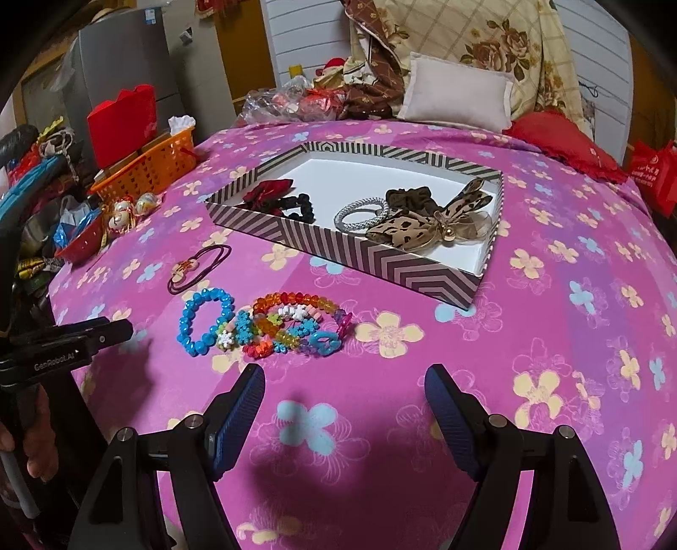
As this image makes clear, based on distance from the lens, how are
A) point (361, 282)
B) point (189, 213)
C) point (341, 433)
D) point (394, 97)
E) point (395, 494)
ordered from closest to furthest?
point (395, 494) → point (341, 433) → point (361, 282) → point (189, 213) → point (394, 97)

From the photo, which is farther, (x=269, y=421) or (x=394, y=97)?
(x=394, y=97)

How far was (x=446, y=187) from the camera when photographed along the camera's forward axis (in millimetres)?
309

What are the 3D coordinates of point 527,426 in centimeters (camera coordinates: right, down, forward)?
(11.9, 8.0, 12.0)

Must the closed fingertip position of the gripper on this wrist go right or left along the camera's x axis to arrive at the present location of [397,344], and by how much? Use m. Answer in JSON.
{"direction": "right", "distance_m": 0.038}

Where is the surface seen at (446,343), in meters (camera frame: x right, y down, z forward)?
(0.074, 0.030, 0.170)

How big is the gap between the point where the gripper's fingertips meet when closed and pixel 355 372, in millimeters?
38

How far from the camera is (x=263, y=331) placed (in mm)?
180

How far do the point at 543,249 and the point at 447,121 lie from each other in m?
0.74

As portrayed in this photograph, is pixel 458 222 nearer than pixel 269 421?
No

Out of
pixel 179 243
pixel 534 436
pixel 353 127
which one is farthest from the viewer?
pixel 353 127

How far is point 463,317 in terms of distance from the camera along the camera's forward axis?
0.594 ft

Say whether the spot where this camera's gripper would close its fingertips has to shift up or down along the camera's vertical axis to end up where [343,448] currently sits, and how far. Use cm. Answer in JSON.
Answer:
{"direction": "down", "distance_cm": 4.9}

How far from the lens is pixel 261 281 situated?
23.2 cm

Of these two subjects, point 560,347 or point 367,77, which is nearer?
point 560,347

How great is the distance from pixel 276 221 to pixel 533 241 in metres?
0.28

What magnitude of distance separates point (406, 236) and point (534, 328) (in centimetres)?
13.1

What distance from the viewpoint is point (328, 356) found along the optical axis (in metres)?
0.17

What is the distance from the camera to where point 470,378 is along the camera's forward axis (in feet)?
0.49

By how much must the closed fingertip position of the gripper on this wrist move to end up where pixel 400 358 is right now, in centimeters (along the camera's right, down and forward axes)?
(3.9, 0.2, 3.8)

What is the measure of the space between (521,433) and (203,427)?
0.346ft

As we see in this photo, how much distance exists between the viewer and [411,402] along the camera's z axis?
0.15 m

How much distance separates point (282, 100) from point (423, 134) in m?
0.72

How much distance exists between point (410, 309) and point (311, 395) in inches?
3.77

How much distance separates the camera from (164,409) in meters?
0.16

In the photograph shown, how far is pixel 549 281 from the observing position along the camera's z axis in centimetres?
19.0

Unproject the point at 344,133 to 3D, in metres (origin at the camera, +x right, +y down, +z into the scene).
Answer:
(0.010, -0.409, 0.547)
